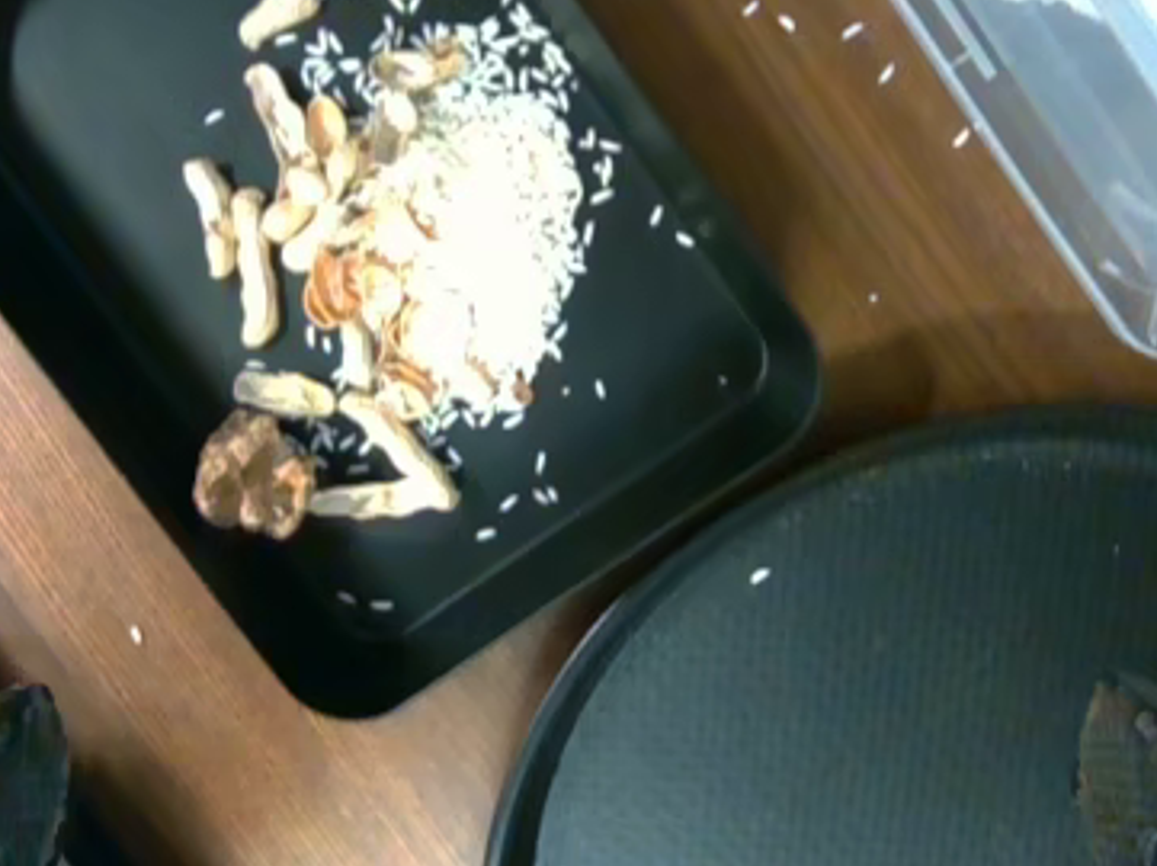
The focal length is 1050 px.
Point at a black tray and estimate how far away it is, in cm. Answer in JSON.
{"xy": [20, 11], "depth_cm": 32.7}
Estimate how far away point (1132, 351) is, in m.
0.329
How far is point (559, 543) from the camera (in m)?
0.335
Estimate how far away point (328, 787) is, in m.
0.354
